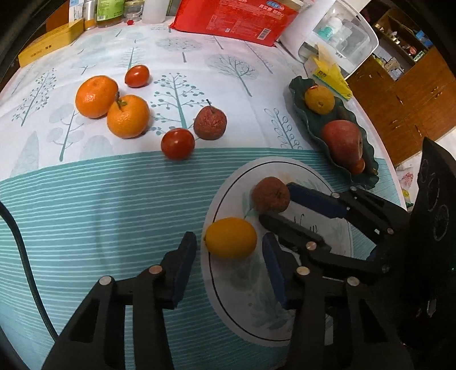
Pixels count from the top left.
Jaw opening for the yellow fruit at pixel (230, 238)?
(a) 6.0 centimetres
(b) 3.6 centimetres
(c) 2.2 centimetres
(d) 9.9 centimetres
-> b
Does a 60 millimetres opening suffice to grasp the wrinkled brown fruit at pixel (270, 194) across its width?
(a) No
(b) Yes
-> b
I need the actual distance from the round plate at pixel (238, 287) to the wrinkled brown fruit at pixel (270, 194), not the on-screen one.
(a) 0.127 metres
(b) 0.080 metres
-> b
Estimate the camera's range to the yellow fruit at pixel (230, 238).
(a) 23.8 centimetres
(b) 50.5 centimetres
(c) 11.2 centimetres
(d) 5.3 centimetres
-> c
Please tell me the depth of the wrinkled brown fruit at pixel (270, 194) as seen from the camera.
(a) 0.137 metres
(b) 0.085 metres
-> a
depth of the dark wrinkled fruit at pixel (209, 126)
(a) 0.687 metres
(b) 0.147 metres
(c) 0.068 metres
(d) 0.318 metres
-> b
